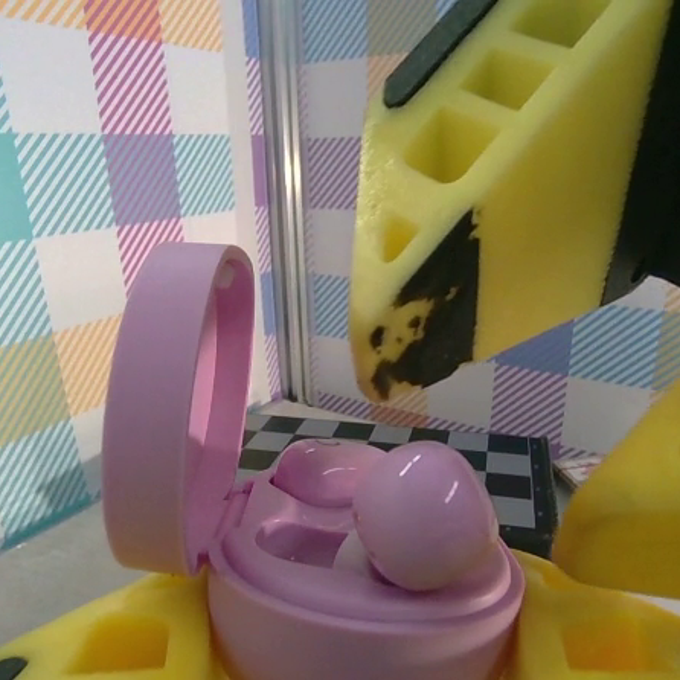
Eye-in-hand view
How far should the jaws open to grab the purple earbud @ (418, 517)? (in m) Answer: 0.017 meters.
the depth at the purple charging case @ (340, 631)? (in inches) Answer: 2.8 inches.
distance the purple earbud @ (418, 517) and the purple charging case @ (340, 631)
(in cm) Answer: 1.6 centimeters.
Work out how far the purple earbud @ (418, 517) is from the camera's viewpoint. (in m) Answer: 0.072 meters.
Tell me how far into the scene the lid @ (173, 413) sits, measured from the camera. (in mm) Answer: 71 millimeters.
